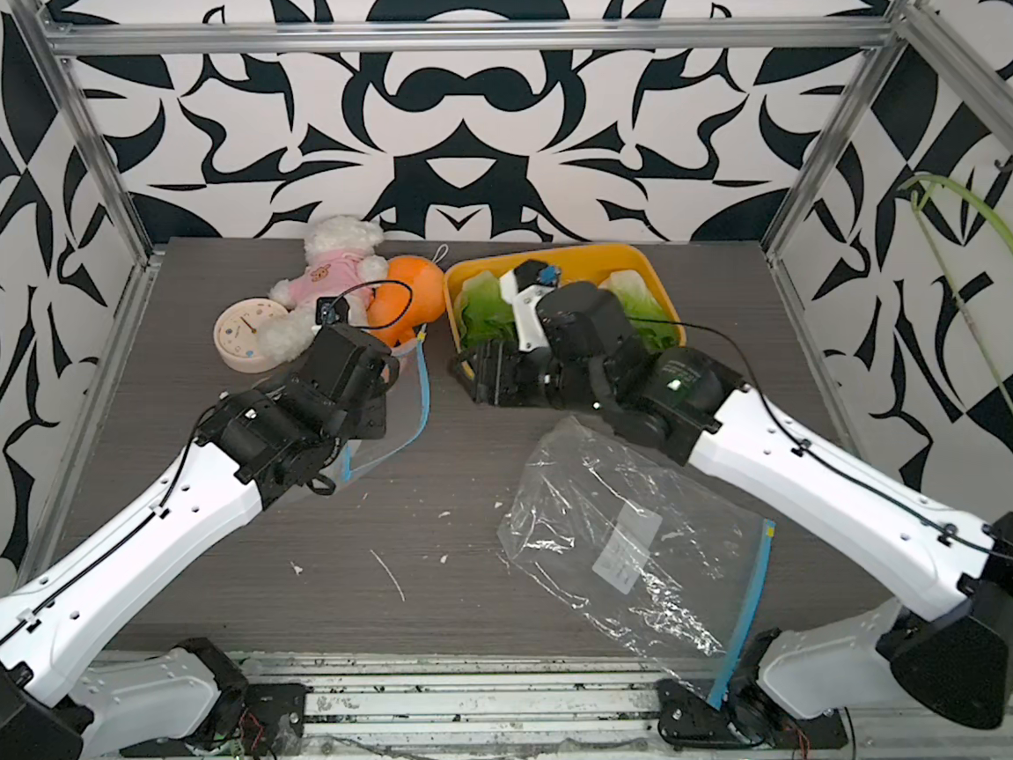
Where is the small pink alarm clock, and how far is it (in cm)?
(237, 344), 105.1 cm
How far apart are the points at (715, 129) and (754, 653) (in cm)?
78.9
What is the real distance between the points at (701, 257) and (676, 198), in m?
0.13
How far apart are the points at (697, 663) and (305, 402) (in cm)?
58.2
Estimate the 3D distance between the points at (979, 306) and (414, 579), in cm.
78.3
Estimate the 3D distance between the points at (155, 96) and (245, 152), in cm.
15.9
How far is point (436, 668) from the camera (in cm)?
81.1
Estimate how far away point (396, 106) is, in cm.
106.8
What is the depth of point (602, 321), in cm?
53.7
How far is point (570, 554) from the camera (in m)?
0.87
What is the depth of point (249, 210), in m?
1.21
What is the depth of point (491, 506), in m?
0.92
